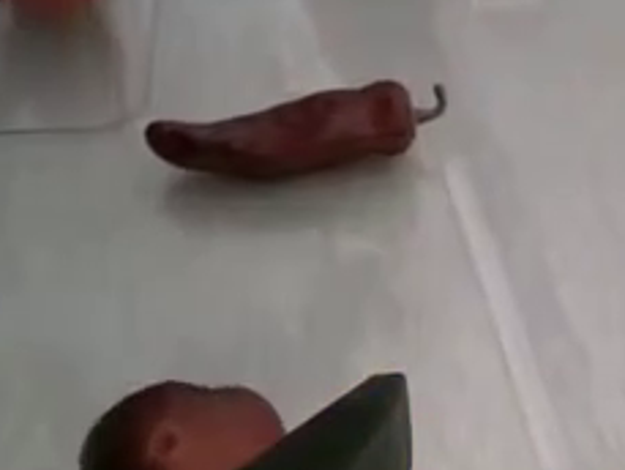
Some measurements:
Query: Give me the range from the camera to the surface at column 211, row 9.
Options: 56.9 centimetres | 35.4 centimetres
Result: 56.9 centimetres
Query: Who's closer to the camera, the surface at column 195, row 454 or the surface at column 577, row 433?
Options: the surface at column 577, row 433 | the surface at column 195, row 454
Result: the surface at column 195, row 454
Query: Find out if the surface at column 4, row 91 is farther than 100 centimetres from the camera
Options: Yes | No
Result: No
Query: Say the depth of the surface at column 438, row 449.
Options: 17.4 centimetres | 35.5 centimetres
Result: 35.5 centimetres
Query: how far away is the surface at column 443, row 23 from the camera in this shot
Options: 55.7 centimetres | 31.6 centimetres
Result: 55.7 centimetres
Query: How far does the surface at column 530, row 321 lie from the point of view of this shot?
Options: 17.6 centimetres | 11.7 centimetres | 39.7 centimetres | 26.4 centimetres
Result: 39.7 centimetres
